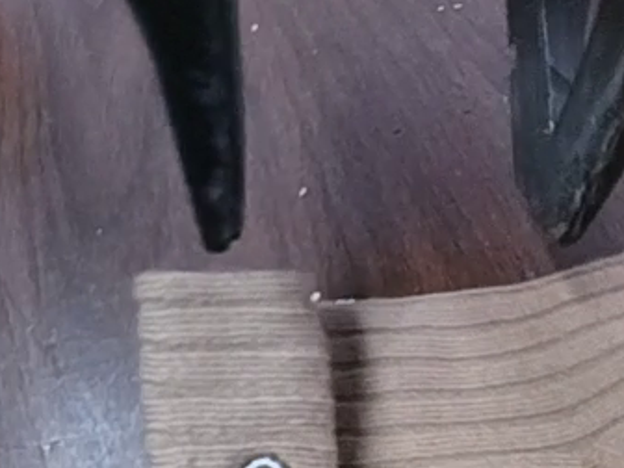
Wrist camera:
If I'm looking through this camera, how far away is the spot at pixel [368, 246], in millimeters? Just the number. 137
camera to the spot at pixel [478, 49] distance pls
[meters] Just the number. 0.172
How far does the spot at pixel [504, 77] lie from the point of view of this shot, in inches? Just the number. 6.5
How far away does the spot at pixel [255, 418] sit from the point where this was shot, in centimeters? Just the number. 8.8
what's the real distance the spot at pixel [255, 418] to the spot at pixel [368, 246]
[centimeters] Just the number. 5.8
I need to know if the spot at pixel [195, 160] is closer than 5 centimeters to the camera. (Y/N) N
